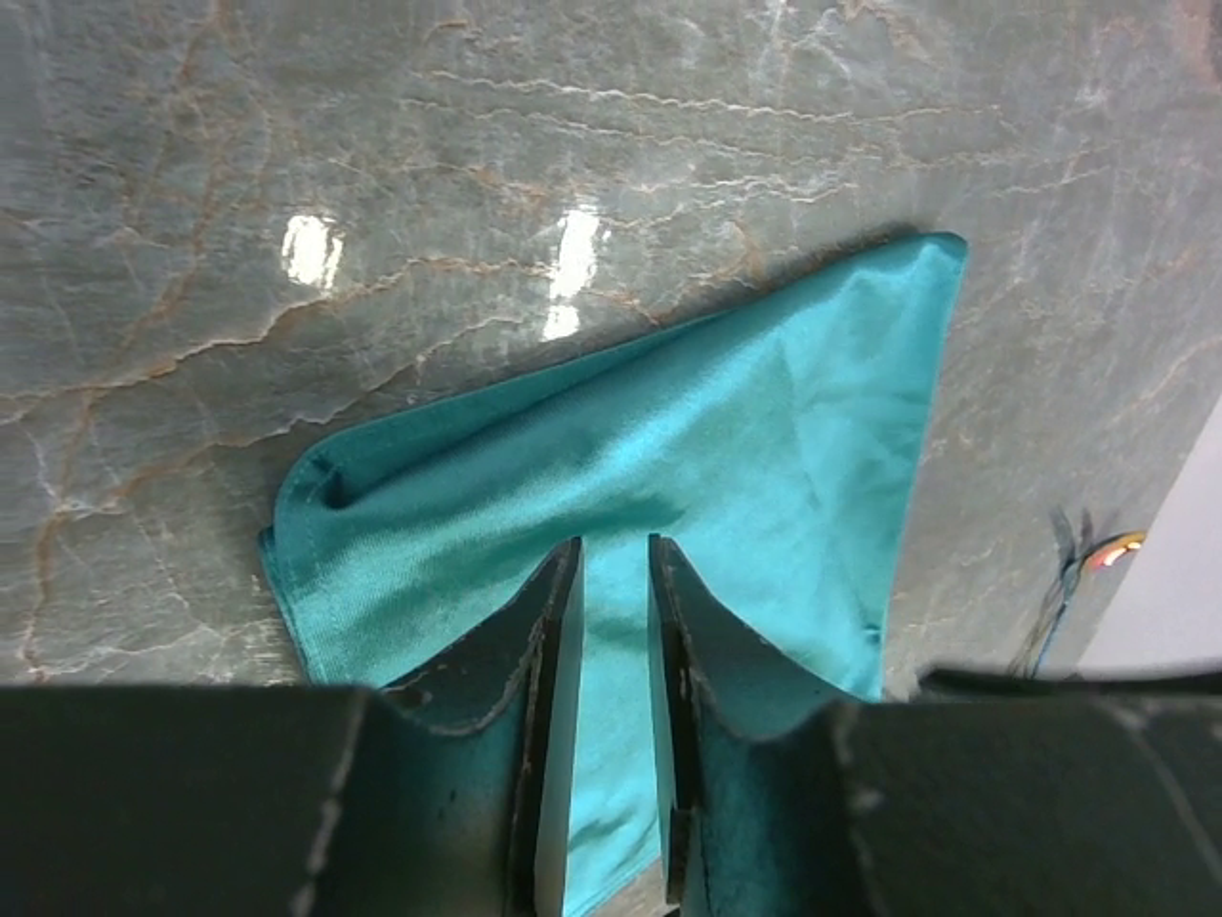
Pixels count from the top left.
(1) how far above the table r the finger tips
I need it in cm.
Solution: around 5.2cm
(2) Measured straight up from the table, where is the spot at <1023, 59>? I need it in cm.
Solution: around 0.0cm
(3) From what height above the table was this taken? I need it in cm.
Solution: around 14.8cm
